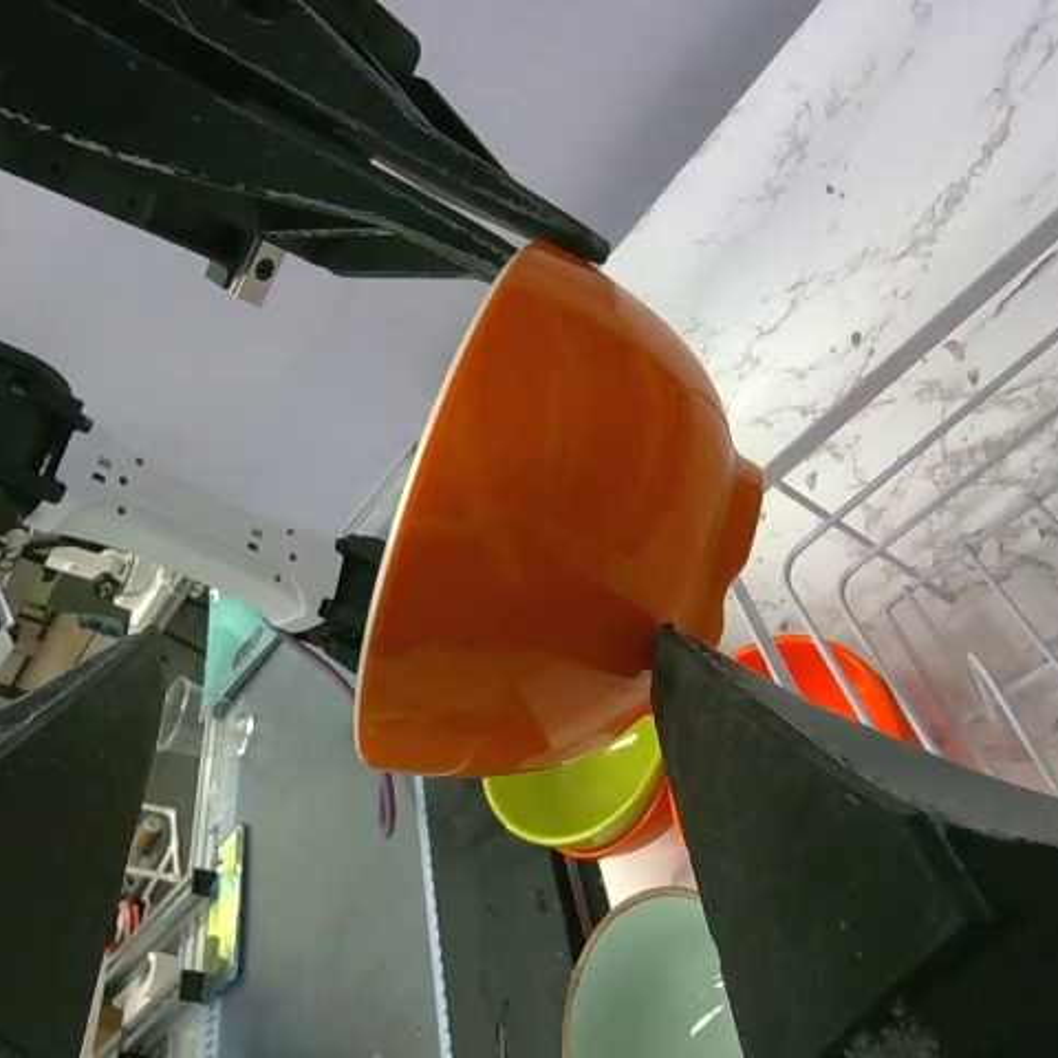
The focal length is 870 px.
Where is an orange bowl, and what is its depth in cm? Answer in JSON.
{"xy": [580, 512], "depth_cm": 13.8}
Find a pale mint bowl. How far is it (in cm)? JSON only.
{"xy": [649, 986], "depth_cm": 38.5}
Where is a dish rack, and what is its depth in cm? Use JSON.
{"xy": [990, 607], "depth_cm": 36.0}
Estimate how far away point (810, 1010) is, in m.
0.090
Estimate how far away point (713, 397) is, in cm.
16.4
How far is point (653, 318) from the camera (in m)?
0.166
